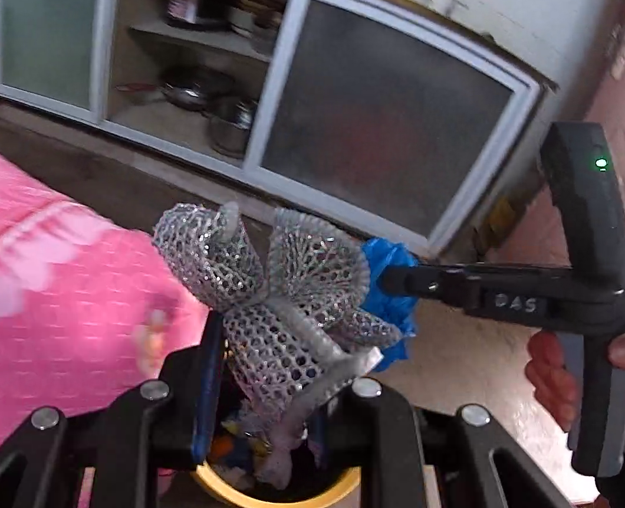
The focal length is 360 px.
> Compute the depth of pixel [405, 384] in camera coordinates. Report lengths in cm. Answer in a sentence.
The distance between the lens and pixel [405, 384] is 88.9 cm.
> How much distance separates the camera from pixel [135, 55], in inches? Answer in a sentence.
Pixel [135, 55] is at a depth of 37.7 in.
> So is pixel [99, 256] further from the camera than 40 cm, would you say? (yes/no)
No
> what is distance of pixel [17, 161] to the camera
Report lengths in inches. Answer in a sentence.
The depth of pixel [17, 161] is 36.0 in.
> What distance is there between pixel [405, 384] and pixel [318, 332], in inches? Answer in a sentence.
The vector from pixel [405, 384] to pixel [318, 332] has a length of 34.9 in.
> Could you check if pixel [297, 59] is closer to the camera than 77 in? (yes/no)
Yes
